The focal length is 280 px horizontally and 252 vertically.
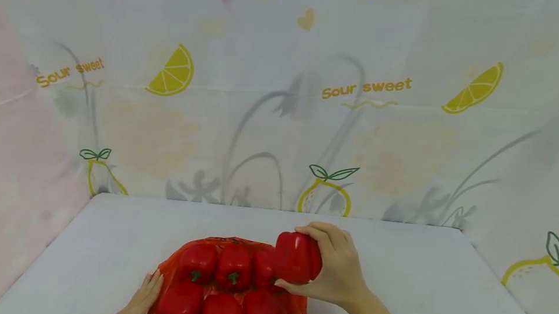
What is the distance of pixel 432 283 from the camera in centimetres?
57.8

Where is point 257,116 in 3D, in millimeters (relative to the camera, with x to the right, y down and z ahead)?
(-47, -95, 589)

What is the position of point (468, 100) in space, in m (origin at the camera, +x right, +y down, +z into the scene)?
(0.360, -0.121, 0.576)

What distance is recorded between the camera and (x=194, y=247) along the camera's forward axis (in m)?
0.515

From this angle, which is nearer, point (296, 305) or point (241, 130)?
point (296, 305)

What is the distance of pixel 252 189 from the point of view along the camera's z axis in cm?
69.0

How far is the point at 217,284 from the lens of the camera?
496mm

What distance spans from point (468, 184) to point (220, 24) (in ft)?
2.180

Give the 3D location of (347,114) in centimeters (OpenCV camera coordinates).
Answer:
(13.8, -9.6, 58.5)

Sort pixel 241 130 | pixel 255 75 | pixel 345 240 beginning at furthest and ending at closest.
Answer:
pixel 241 130 → pixel 255 75 → pixel 345 240

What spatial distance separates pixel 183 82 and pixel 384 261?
608 mm

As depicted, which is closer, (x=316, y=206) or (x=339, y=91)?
(x=339, y=91)

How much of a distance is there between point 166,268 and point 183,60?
43.8 cm

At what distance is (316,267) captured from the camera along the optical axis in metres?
0.377

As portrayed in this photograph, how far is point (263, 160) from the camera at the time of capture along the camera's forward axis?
2.133ft

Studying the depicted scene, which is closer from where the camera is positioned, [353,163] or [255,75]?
[255,75]

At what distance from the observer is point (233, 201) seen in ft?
2.328

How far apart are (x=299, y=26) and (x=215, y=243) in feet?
1.562

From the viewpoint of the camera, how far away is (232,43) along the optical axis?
19.62 inches

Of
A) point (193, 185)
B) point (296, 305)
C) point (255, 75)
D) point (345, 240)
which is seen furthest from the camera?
point (193, 185)

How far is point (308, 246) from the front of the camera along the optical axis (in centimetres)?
38.6

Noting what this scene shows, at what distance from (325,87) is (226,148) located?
255mm

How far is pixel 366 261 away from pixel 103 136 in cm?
69.3
